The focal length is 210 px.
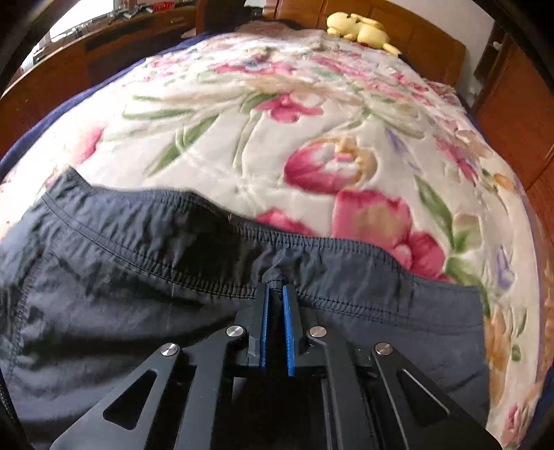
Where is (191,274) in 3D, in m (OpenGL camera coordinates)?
(-0.051, -0.023, -0.121)

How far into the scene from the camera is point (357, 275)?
0.429 ft

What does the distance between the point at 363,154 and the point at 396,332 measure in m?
0.193

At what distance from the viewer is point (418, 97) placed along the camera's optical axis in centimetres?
47.9

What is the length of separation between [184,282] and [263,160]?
5.50 inches

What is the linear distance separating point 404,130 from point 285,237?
31.6 cm

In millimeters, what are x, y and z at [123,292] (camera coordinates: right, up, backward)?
(-97, -36, -107)

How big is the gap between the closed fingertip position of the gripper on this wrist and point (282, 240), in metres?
0.037

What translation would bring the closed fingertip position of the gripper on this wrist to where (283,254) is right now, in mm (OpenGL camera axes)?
(3, 24, -11)

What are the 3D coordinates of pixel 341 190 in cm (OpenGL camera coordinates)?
(6.2, 4.3, -19.3)

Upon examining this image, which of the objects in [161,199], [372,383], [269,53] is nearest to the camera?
[372,383]

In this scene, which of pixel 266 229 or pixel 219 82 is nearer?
pixel 266 229

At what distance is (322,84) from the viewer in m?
0.357

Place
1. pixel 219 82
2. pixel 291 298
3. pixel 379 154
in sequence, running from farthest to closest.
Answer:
pixel 219 82, pixel 379 154, pixel 291 298

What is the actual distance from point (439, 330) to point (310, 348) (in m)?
0.130

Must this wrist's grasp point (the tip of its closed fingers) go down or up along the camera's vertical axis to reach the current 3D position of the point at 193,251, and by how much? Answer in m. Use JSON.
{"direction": "up", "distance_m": 0.027}

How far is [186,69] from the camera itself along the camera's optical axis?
0.359m

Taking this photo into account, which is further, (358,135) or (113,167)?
(358,135)

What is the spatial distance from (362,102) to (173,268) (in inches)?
16.32

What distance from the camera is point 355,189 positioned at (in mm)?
195

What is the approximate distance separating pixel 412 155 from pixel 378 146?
0.066 m

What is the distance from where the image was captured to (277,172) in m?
0.196

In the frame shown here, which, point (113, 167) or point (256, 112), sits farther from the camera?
point (256, 112)

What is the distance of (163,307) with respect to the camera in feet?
0.365

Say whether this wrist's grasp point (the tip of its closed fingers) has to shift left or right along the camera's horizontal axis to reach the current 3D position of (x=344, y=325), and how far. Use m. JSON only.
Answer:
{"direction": "right", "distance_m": 0.041}

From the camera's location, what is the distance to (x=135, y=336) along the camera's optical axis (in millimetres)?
97

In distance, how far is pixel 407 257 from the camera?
0.558ft
